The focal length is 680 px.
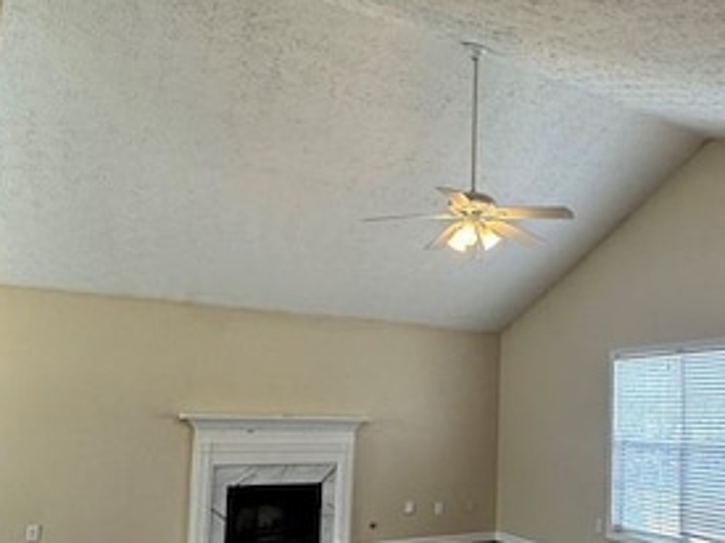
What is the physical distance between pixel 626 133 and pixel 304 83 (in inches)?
94.0

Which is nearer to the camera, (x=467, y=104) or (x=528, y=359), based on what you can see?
(x=467, y=104)

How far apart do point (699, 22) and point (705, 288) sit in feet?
10.1

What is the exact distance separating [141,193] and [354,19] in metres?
2.14

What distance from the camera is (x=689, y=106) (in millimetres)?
3980

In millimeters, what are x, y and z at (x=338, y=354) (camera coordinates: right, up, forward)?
(-158, -892, 7138)

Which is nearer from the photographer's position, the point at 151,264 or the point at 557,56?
the point at 557,56

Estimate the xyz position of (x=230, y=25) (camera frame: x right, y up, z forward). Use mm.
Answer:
(-626, 1292, 4112)

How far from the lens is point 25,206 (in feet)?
17.8

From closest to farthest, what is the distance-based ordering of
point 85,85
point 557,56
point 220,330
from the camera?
point 557,56 → point 85,85 → point 220,330

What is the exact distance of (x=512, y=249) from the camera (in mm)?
6213

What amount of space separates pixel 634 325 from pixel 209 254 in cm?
368

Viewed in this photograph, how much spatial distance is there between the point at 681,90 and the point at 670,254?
2161 mm

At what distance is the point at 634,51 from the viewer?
310 centimetres

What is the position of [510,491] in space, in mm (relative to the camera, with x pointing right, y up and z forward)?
(1668, -2458, 7110)

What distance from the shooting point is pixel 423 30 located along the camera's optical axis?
417cm

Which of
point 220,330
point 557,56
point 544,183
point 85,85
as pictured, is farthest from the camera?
point 220,330

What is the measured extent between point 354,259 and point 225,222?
1.15m

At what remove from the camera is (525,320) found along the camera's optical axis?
7318 millimetres

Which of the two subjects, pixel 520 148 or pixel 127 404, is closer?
pixel 520 148

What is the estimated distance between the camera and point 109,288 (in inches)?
253

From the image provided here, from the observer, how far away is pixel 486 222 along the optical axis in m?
3.86

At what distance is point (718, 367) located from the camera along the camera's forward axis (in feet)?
15.6
